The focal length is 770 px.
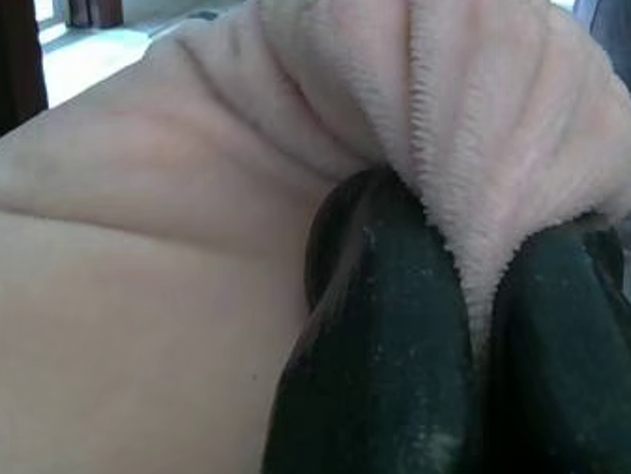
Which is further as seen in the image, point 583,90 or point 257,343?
point 257,343

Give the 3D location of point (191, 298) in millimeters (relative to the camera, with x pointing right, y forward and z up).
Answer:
(-17, 112, -8)

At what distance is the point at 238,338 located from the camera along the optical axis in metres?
0.109

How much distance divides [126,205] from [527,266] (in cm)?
6.8

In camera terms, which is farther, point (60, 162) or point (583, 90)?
point (60, 162)

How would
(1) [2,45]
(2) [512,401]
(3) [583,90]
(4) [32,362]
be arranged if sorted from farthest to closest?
(1) [2,45] → (4) [32,362] → (3) [583,90] → (2) [512,401]

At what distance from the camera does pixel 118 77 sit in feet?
0.419

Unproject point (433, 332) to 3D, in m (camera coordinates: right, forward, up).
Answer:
(0.009, 0.061, -0.007)

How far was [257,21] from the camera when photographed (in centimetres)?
11.1

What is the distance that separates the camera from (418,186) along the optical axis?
0.072 m

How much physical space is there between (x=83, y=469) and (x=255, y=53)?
0.059 m

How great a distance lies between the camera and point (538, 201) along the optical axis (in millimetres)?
72

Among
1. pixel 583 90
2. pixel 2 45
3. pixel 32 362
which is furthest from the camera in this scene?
pixel 2 45

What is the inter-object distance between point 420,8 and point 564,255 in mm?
33

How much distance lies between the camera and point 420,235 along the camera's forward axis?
0.221 feet

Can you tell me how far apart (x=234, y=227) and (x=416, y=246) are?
0.171ft

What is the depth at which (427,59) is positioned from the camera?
0.254 ft

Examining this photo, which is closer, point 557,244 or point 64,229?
point 557,244

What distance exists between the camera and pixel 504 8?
8.3 cm

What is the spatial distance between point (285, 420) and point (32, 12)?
871 mm

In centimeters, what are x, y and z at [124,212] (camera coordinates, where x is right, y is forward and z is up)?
(-2.8, 11.5, 0.4)

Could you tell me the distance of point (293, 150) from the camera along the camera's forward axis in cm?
10.8
